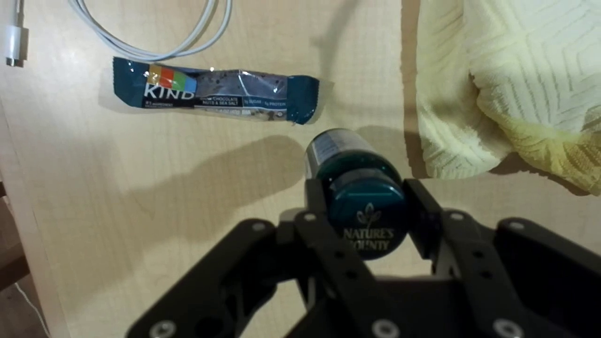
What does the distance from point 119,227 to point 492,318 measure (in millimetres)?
325

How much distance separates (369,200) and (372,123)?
0.179 m

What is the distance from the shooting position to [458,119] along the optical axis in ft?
0.944

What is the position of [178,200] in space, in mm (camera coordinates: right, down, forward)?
(-115, 28, 319)

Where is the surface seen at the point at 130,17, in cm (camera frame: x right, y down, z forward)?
(-13.9, -12.4, 27.9)

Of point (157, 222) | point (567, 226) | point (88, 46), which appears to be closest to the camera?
point (88, 46)

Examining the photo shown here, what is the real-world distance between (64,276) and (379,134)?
327 millimetres

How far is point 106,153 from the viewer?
0.995 ft

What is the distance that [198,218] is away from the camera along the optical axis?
1.064ft

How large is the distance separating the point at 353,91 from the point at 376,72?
1.04 inches

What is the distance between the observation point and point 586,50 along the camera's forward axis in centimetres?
24.5

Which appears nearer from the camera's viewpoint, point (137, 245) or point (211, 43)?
point (211, 43)

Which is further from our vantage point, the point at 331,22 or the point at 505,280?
the point at 331,22

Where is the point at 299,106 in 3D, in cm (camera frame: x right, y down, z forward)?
(-0.3, -5.4, 29.2)

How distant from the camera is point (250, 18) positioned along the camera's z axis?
286 mm

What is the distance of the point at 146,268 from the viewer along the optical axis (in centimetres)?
33.2

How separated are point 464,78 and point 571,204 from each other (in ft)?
0.654

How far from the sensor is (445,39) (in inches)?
11.03

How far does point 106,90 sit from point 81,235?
137 mm

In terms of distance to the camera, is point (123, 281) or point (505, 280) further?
point (123, 281)

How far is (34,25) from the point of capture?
0.274 m

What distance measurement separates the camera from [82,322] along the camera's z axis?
341 millimetres

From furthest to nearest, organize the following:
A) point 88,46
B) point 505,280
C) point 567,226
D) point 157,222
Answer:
point 567,226 → point 157,222 → point 88,46 → point 505,280
